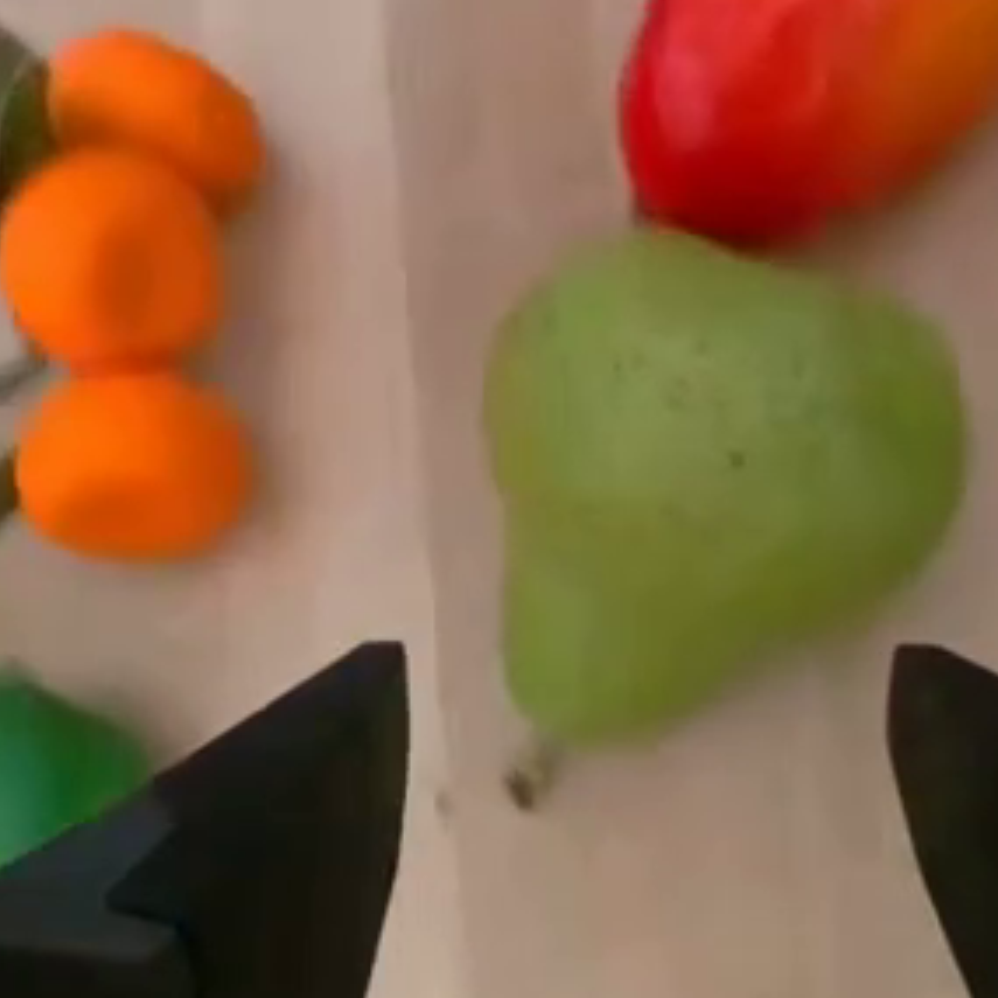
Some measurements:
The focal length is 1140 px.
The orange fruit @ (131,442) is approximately 4.4 cm in width.
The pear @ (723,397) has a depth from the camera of 16.0 cm.
